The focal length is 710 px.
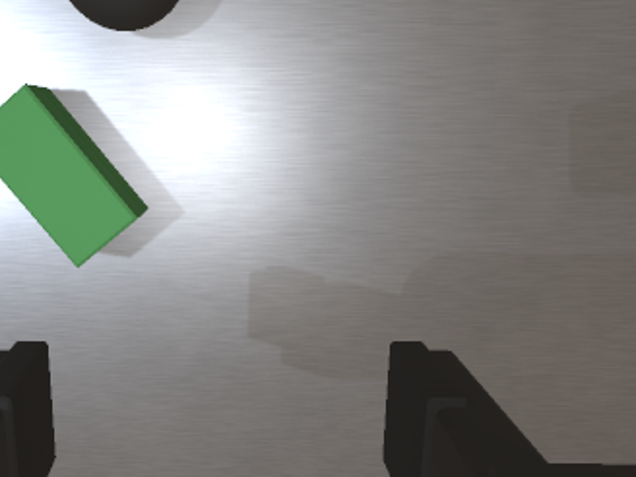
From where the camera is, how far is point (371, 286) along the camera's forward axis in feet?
0.835

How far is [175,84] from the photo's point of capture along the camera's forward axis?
236 mm

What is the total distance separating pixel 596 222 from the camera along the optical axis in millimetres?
260

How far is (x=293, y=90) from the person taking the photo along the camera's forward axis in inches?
9.48

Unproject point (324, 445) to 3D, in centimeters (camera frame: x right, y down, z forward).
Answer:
(0.2, 7.6, 26.2)

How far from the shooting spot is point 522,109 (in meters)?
0.251

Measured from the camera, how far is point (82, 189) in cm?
20.9

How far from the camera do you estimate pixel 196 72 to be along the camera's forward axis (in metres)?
0.236

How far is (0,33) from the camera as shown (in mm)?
227

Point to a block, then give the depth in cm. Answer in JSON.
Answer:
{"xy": [57, 171], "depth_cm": 20.7}
